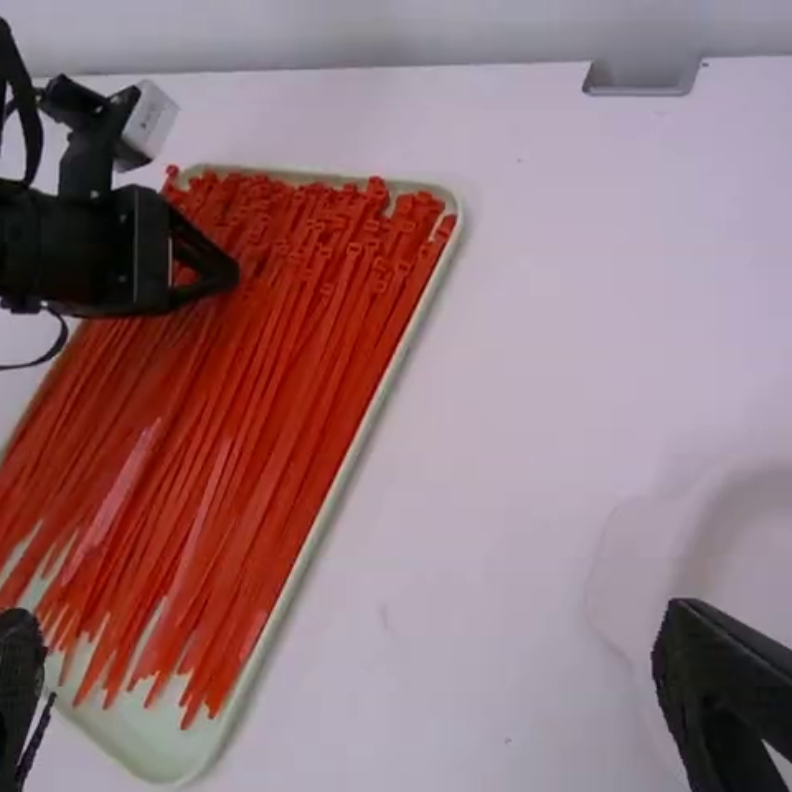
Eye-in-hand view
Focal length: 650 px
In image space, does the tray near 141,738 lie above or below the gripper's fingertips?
below
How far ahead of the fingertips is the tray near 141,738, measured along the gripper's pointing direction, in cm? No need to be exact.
about 15 cm
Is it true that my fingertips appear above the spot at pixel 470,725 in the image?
yes
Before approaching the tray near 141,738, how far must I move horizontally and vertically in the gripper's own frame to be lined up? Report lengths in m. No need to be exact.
left: 0.11 m; down: 0.23 m
